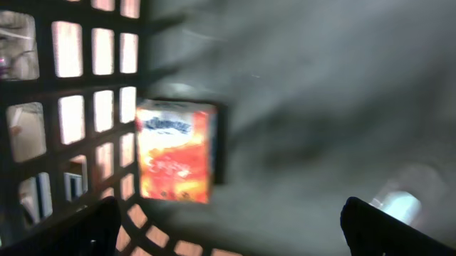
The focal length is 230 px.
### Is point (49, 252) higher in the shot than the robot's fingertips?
no

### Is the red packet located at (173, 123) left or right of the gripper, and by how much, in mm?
left: 37 millimeters

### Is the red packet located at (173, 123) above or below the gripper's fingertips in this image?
above

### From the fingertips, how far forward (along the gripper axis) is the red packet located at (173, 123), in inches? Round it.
about 3 inches

